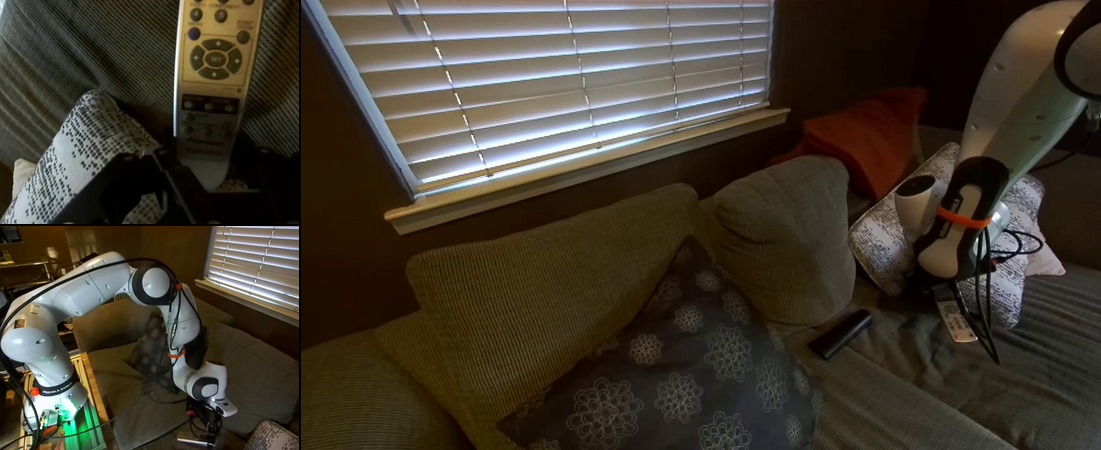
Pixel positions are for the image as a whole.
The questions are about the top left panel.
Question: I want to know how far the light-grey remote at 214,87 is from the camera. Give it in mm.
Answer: 121 mm

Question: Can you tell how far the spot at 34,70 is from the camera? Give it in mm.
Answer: 443 mm

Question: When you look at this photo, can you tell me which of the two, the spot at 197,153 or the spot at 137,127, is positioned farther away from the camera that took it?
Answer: the spot at 137,127

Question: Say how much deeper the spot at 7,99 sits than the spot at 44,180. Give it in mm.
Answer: 149 mm

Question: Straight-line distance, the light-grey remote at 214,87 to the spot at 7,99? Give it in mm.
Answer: 534 mm

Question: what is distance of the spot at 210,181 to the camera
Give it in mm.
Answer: 146 mm

